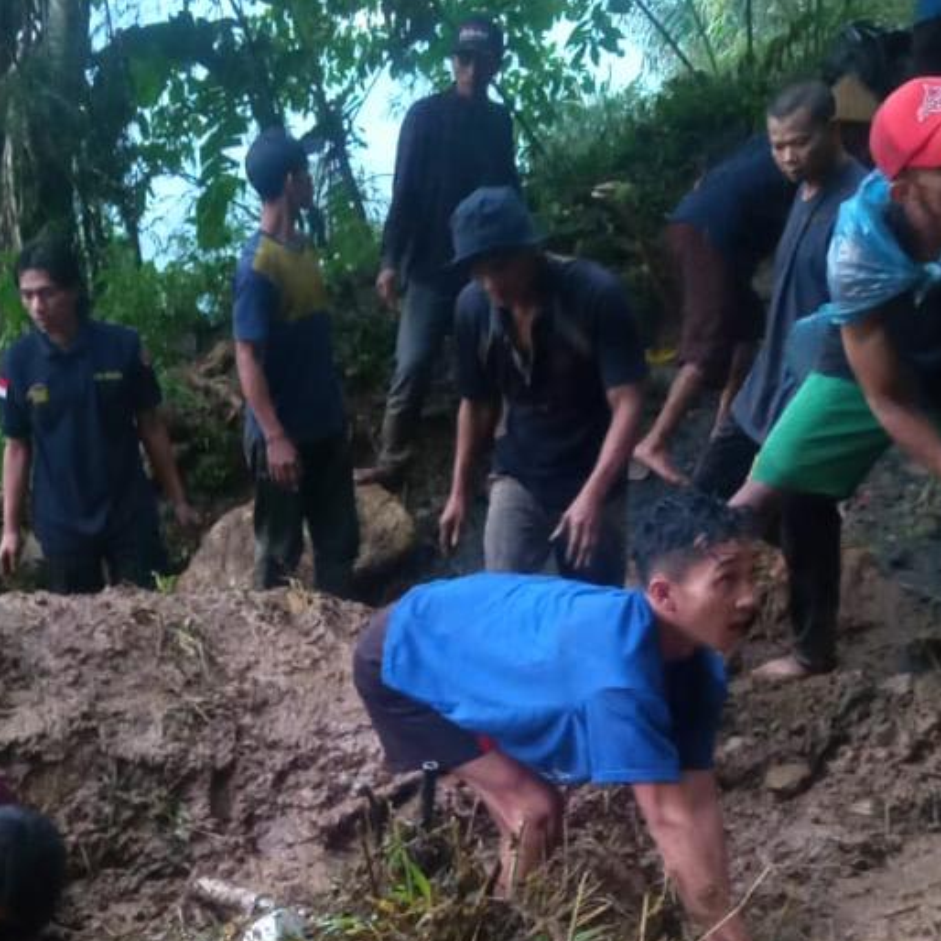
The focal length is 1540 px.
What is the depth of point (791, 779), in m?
4.67
